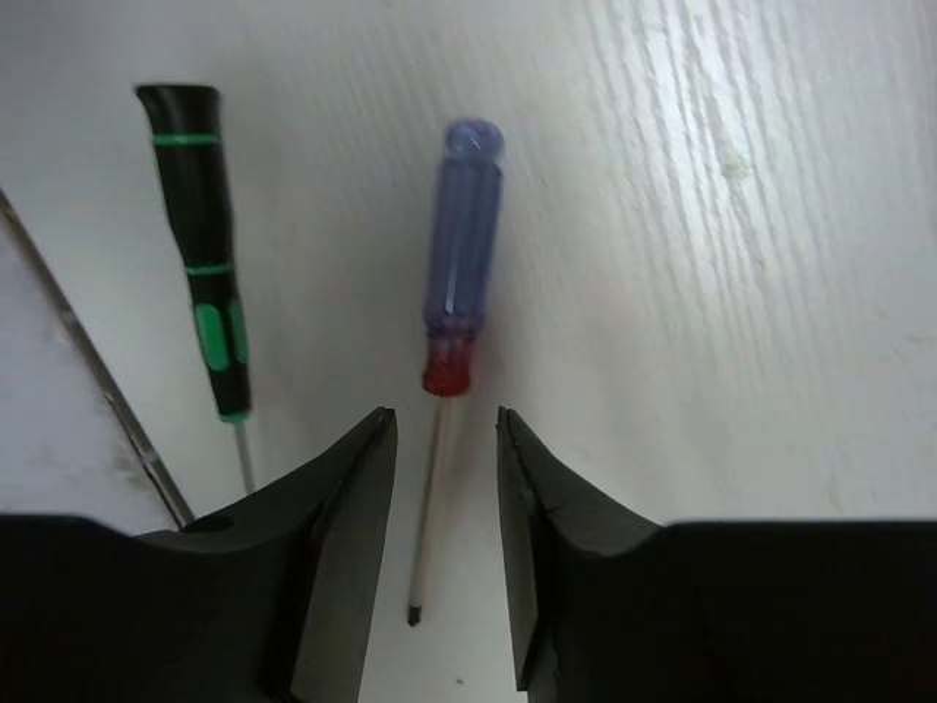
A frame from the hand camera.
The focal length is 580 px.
Quick check: is the purple-handled screwdriver near x=470, y=175 more than 40 mm away from the fingertips on the gripper, as the crow flies?
Answer:
Yes
Can you tell me if the black-and-green screwdriver near x=180, y=110 is right or left of the purple-handled screwdriver near x=470, y=175 in this shot?
Answer:
left
